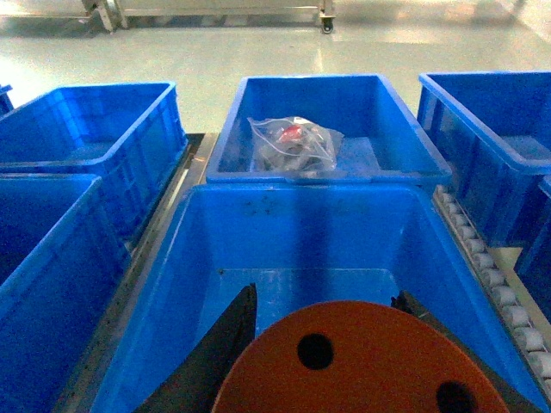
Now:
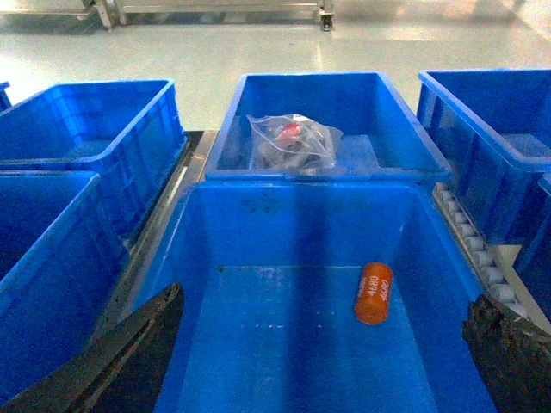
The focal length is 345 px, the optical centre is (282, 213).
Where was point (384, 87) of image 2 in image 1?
[384, 89]
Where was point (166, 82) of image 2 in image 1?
[167, 85]
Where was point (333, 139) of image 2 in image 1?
[334, 142]
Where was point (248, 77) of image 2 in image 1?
[249, 80]
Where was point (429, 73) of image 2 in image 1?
[429, 76]
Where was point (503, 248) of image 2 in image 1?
[503, 250]
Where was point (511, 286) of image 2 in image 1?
[512, 289]
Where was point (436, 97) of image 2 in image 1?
[437, 100]
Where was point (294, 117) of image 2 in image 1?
[295, 120]
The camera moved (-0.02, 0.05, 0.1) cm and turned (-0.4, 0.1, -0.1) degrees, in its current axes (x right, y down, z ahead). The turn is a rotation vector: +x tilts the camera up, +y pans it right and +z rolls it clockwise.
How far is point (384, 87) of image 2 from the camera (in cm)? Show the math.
In image 1: (384, 89)
Lens distortion: small
With the camera's turn undone = (384, 89) rotated by (0.4, -0.1, 0.1) degrees = (384, 87)
Shift in x = 384 - 384 = 0 px, too small to triangulate
Estimated depth: about 78.0 cm
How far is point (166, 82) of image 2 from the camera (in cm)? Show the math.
In image 1: (167, 85)
Lens distortion: small
With the camera's turn undone = (167, 85) rotated by (0.4, -0.1, 0.1) degrees = (166, 82)
Shift in x = 166 - 166 = 0 px, too small to triangulate
Estimated depth: about 85.7 cm
